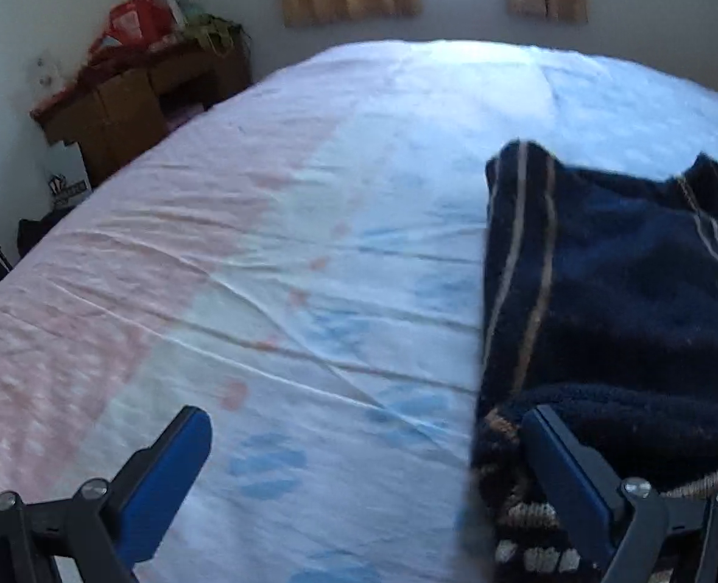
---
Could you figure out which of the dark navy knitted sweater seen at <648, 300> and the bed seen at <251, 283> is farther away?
the bed
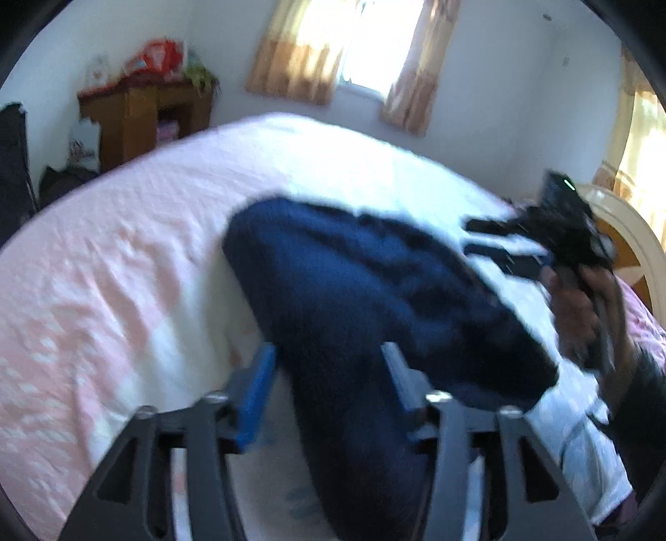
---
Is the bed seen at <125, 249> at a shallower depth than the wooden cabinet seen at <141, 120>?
yes
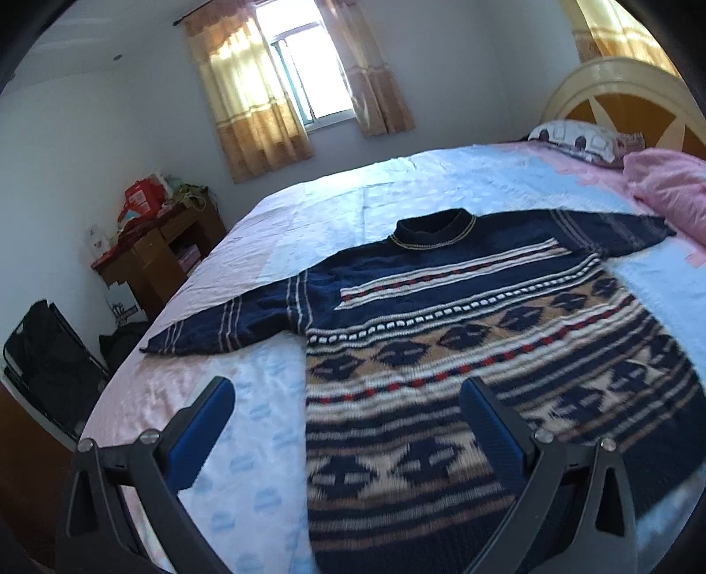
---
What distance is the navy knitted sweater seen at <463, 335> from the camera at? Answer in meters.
0.285 m
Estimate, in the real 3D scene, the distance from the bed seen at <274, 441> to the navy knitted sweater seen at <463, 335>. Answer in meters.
0.241 m
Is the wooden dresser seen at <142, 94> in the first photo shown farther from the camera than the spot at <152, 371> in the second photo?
yes
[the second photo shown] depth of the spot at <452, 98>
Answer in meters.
1.524 m
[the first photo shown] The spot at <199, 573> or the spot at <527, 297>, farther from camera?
the spot at <527, 297>
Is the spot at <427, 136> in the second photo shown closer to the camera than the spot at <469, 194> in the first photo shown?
no
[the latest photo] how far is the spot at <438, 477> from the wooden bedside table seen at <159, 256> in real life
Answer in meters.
1.942 m
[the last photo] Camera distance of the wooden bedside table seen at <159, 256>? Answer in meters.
1.508 m
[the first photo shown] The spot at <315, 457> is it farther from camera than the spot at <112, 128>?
no
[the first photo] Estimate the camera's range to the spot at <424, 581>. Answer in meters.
0.088 m
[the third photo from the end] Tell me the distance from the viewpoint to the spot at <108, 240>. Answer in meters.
0.264 m
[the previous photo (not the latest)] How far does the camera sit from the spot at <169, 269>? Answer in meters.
0.234 m
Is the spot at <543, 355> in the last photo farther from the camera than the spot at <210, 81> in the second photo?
no
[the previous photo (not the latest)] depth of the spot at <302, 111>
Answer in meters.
1.769 m
